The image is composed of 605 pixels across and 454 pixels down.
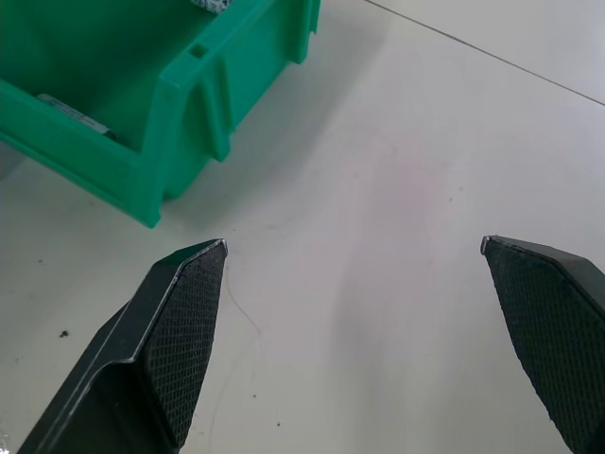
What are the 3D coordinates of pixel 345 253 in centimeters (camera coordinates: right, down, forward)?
(2.4, 1.3, 18.6)

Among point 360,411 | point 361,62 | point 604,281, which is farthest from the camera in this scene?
point 361,62

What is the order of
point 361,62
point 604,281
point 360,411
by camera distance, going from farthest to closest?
point 361,62 > point 360,411 > point 604,281

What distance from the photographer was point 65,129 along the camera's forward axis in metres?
0.154

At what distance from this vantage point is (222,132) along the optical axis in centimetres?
18.5

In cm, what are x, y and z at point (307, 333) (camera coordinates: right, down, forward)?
(0.4, 4.8, 16.7)

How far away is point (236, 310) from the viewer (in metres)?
0.167

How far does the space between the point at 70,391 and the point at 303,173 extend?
0.538 feet

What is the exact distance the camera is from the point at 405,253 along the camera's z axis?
0.618ft

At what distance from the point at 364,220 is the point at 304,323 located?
0.062m

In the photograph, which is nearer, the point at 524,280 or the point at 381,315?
the point at 524,280

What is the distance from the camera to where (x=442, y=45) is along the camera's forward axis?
0.260 m

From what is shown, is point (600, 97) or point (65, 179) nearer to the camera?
point (65, 179)

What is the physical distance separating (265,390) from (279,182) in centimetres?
10.2

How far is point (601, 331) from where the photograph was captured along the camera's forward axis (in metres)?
0.061

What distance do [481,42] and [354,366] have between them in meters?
0.245

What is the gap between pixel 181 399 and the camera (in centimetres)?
6.8

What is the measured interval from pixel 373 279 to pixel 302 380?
0.189ft

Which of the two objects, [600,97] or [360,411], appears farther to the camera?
[600,97]

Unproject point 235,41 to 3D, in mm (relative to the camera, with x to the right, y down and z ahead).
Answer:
(-26, -78, 157)

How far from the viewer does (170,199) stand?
18.5cm

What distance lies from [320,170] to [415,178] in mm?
54

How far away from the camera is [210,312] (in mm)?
87
